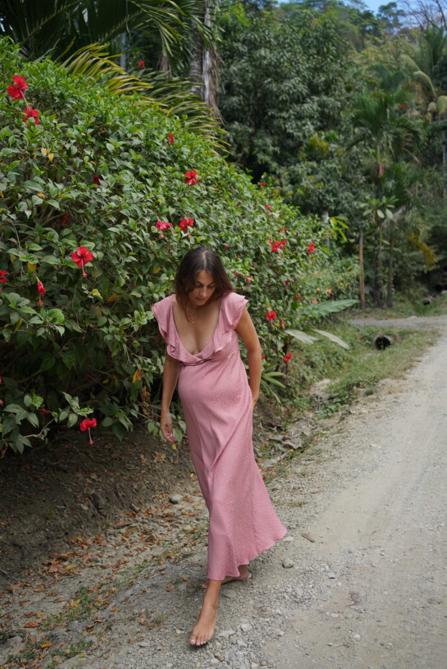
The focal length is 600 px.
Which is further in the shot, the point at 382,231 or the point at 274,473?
the point at 382,231

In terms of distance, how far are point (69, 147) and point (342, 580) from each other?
2.80 meters

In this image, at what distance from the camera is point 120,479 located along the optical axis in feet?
15.5

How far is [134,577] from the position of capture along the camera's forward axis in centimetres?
354

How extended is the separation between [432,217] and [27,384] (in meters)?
21.2

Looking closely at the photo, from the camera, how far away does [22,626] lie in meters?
3.22

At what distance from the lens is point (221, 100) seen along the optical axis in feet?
54.8

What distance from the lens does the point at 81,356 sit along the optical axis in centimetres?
362

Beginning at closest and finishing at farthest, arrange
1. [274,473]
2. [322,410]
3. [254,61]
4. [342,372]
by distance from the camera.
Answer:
[274,473] < [322,410] < [342,372] < [254,61]

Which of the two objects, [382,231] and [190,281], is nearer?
[190,281]

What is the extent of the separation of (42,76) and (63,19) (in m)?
2.53

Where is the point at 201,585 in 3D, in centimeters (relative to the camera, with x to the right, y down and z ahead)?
(-11, 131, 316)

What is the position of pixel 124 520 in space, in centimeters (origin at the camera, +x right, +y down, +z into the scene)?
(-73, 136, 441)

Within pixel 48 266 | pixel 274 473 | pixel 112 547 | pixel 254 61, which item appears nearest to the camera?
pixel 48 266

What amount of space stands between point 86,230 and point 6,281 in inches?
26.4

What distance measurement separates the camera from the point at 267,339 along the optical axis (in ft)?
20.0

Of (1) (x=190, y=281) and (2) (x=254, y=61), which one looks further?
(2) (x=254, y=61)

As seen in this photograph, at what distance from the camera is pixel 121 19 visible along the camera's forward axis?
20.7 ft

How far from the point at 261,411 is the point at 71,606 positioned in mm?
3617

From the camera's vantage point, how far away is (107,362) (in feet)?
13.8

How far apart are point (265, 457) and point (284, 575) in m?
2.63

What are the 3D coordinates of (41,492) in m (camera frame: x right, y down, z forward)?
(-1.27, 1.11, 4.22)

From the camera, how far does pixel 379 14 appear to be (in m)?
42.4
